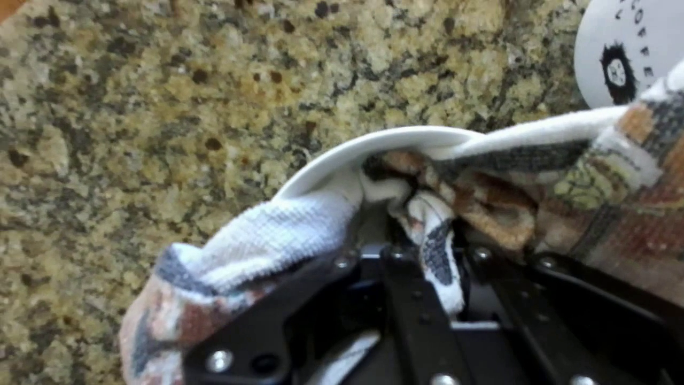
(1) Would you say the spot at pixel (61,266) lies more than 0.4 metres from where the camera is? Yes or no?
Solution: No
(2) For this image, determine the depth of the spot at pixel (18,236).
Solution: 20.8 centimetres
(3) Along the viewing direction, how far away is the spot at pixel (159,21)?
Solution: 18.0 centimetres
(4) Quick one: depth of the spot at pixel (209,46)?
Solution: 18.1 centimetres
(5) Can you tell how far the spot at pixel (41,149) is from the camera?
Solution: 19.7 centimetres
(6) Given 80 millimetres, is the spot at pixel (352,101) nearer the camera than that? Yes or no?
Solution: No
